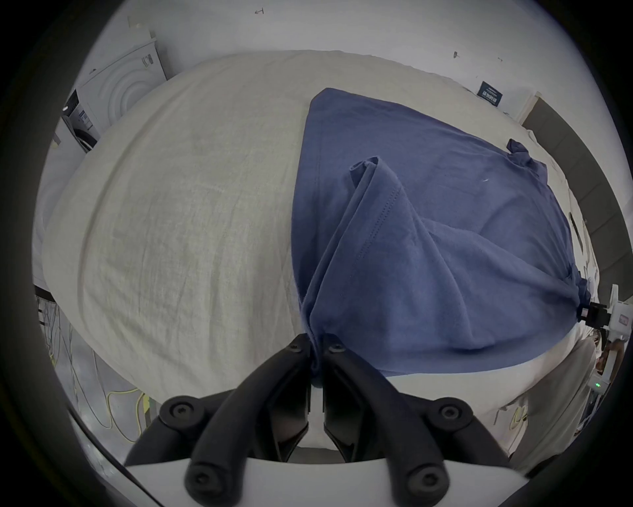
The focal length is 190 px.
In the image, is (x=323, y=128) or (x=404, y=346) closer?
(x=404, y=346)

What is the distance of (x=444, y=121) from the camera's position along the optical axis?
22.7 cm

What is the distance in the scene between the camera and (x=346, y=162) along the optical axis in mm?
164

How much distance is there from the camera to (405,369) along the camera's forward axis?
11.1 cm

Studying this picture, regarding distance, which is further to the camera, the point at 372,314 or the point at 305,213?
the point at 305,213

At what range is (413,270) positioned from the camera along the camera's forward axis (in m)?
0.126

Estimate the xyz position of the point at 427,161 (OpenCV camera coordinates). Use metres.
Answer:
(0.127, -0.107, 0.175)

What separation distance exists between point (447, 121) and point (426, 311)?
345mm

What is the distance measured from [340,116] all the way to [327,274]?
0.672 ft

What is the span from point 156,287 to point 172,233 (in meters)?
0.049

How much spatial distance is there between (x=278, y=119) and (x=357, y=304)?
230mm

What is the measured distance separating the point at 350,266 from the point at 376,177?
7.5 cm

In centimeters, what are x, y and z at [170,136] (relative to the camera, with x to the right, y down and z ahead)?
(-22.2, -17.8, 18.8)

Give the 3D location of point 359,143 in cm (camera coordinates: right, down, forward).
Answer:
(4.6, -12.0, 17.7)

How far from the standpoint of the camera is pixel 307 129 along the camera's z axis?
184 millimetres

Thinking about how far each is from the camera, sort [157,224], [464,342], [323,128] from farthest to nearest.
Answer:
[323,128]
[157,224]
[464,342]

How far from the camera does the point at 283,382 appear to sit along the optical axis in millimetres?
63

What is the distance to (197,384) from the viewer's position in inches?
3.73

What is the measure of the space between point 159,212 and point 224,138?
0.375 ft

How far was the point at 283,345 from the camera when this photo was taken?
0.362ft

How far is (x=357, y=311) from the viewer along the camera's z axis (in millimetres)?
121

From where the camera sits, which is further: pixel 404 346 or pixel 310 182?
pixel 310 182

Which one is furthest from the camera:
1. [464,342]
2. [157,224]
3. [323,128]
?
[323,128]
